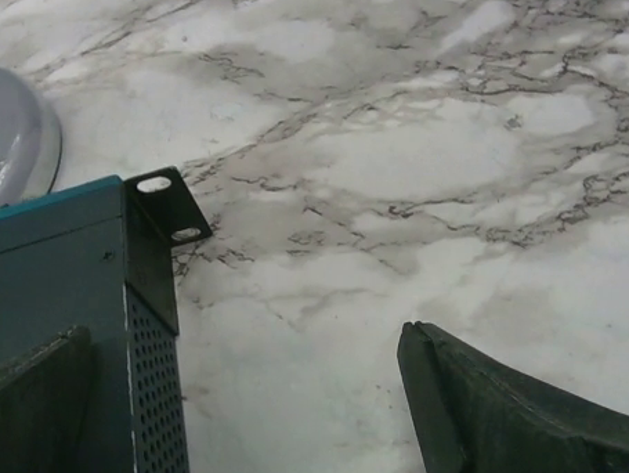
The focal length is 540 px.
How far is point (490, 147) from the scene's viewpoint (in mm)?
223

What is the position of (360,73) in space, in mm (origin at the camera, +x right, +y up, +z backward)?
(21, 75, -257)

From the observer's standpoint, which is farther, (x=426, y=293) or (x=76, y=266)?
(x=426, y=293)

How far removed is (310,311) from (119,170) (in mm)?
119

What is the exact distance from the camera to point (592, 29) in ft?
0.82

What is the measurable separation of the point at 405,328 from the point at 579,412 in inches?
3.31

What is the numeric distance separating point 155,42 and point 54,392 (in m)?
0.23

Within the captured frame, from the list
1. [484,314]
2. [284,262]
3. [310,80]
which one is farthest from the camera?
[310,80]

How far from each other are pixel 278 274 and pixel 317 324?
0.03 metres

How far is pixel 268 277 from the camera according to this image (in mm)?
204

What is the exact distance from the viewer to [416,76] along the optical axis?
250mm

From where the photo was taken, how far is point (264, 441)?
0.560 feet

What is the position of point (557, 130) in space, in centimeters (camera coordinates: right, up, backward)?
(9.5, 4.1, -22.2)

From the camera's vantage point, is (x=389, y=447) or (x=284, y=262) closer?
(x=389, y=447)

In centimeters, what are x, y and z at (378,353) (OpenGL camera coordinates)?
(2.1, -3.9, -18.2)

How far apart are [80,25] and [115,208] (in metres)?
0.20

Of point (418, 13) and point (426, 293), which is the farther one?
point (418, 13)

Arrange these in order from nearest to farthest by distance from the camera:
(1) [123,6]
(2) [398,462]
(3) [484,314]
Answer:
(2) [398,462]
(3) [484,314]
(1) [123,6]

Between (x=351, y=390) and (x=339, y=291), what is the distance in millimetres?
37

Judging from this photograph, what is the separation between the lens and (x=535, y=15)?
0.26 metres

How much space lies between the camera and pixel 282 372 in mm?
183

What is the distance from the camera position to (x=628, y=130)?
0.22 meters

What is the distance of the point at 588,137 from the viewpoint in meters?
0.22
